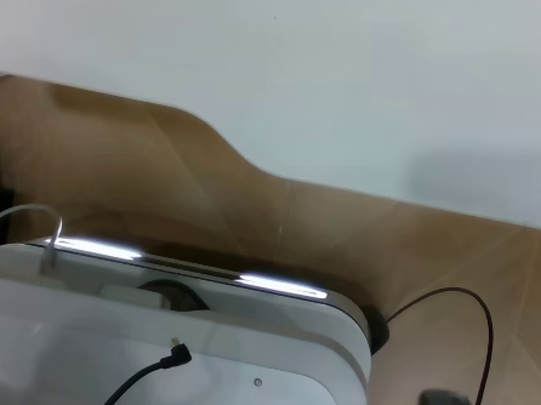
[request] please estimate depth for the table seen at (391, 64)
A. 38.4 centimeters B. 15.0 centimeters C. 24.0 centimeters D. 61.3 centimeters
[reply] A
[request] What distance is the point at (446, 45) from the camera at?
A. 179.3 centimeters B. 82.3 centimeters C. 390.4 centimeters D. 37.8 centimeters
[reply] D
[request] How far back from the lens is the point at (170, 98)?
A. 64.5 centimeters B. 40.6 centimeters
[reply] B
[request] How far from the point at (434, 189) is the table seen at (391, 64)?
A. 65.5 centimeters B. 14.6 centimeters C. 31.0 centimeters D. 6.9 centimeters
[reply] D
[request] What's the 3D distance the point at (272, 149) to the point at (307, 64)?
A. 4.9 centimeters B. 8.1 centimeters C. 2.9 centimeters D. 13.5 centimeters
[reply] A
